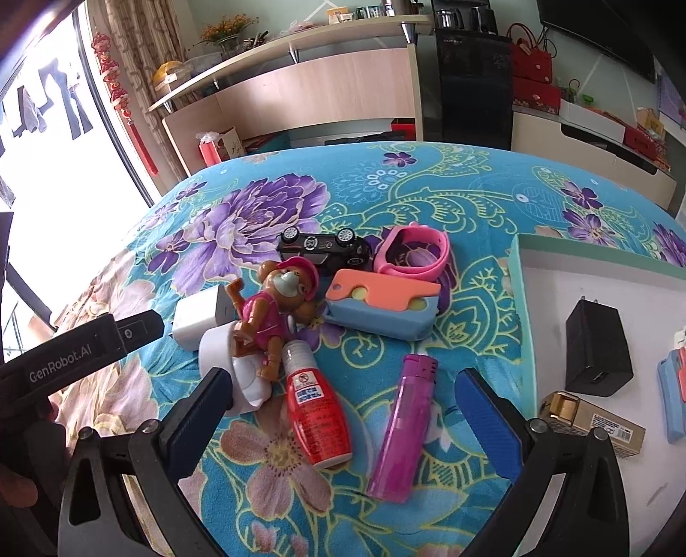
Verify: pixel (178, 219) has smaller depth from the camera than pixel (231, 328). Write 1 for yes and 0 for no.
0

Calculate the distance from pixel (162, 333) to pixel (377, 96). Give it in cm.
139.7 centimetres.

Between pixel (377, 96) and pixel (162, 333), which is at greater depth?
Pixel (377, 96).

